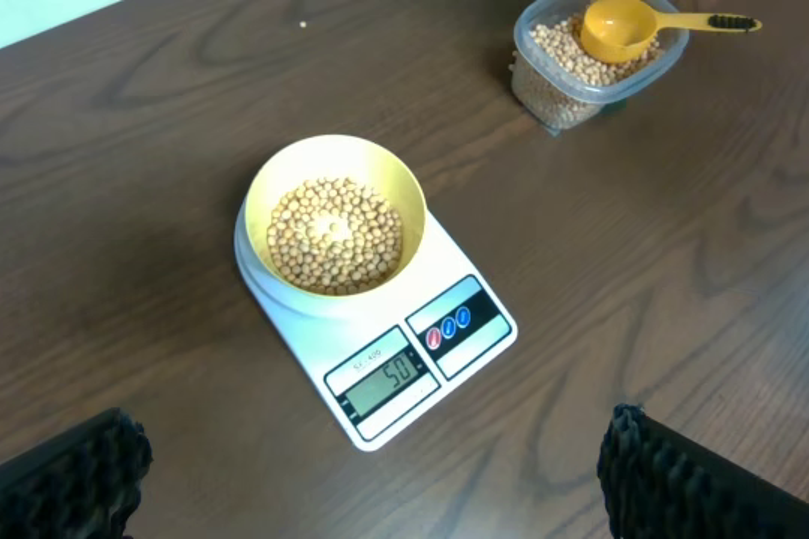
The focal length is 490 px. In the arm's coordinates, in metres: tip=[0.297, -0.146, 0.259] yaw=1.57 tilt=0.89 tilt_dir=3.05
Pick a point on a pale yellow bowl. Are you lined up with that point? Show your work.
Pale yellow bowl: at (330, 156)
Going straight down, the gripper lands at: (334, 477)
Error right in the picture: about -0.014 m
Error up in the picture: about 0.211 m
Picture right, in the arm's axes = (cos(yaw), sin(yaw)) = (cos(1.57), sin(1.57)) = (0.001, 1.000)
Picture up, in the arm's axes = (-sin(yaw), cos(yaw)) = (-1.000, 0.001)
Move = error right * picture right + error up * picture up = -0.014 * (0.001, 1.000) + 0.211 * (-1.000, 0.001) = (-0.211, -0.014) m
Target = tip + move = (0.297, -0.146) + (-0.211, -0.014) = (0.086, -0.160) m
Length of the move = sqrt((-0.211)^2 + (-0.014)^2) = 0.211 m
Lined up (within 0.02 m)? 0.211 >= 0.02, so no
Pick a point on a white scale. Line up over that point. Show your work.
White scale: at (385, 358)
Going straight down, the gripper lands at: (334, 477)
Error right in the picture: about 0.033 m
Error up in the picture: about 0.078 m
Picture right, in the arm's axes = (cos(yaw), sin(yaw)) = (cos(1.57), sin(1.57)) = (0.001, 1.000)
Picture up, in the arm's axes = (-sin(yaw), cos(yaw)) = (-1.000, 0.001)
Move = error right * picture right + error up * picture up = 0.033 * (0.001, 1.000) + 0.078 * (-1.000, 0.001) = (-0.078, 0.033) m
Target = tip + move = (0.297, -0.146) + (-0.078, 0.033) = (0.219, -0.113) m
Length of the move = sqrt((-0.078)^2 + 0.033^2) = 0.085 m
Lined up already (within 0.02 m)? 0.085 >= 0.02, so no
